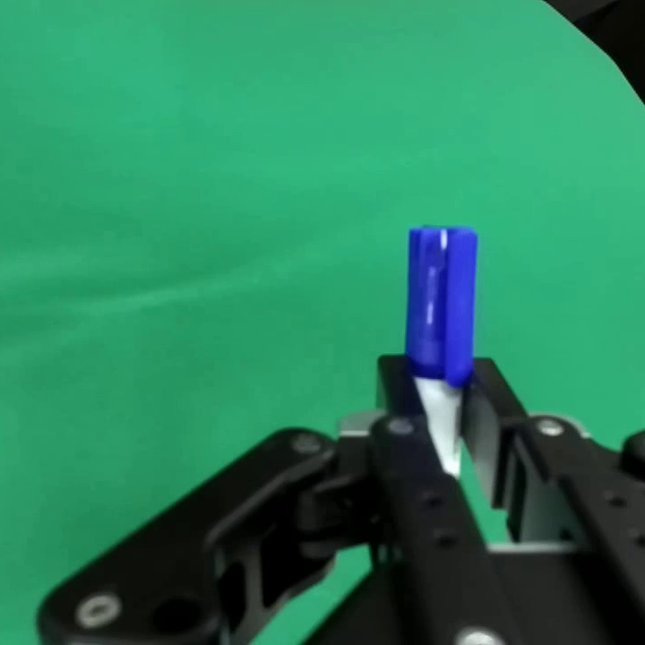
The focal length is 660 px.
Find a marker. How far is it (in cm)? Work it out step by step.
Location: (444, 247)
Opposite edges: (406, 350), (472, 352)
Size in the image = √((472 − 406)² + (352 − 350)²) = 66 px
Physical size ≈ 1.6 cm
Distance from the camera = focal length × physical size / size in the image = 660 × 1.6 / 66 = 16.0 cm
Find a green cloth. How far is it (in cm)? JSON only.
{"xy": [90, 193], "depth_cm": 36.4}
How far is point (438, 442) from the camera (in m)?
0.16
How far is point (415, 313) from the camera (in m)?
0.16
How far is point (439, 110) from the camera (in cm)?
54.0
